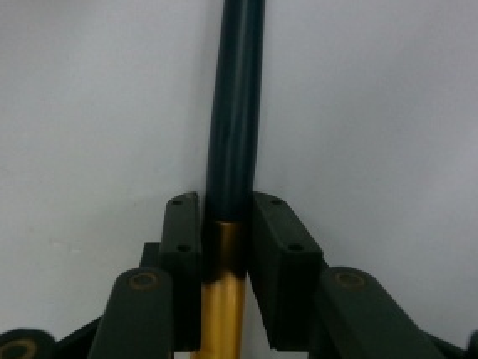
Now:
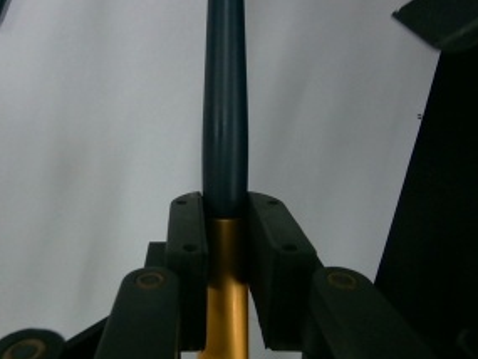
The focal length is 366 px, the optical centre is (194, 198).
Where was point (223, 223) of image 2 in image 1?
moved
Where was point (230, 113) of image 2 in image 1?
moved
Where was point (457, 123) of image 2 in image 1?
out of view
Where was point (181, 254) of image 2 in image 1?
on the gripper
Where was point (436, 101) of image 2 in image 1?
out of view
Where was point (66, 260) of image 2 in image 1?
[427, 36]
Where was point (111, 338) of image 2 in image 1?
on the gripper
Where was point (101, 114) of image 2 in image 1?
out of view
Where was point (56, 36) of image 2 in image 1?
out of view
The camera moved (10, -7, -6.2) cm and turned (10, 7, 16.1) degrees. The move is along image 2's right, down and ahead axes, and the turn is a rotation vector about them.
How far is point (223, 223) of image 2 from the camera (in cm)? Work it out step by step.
Same point in image 1: it moved, so can't triangulate
Depth ≈ 9.0 cm
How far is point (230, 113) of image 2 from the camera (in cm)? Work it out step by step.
Same point in image 1: it moved, so can't triangulate
Depth ≈ 8.5 cm
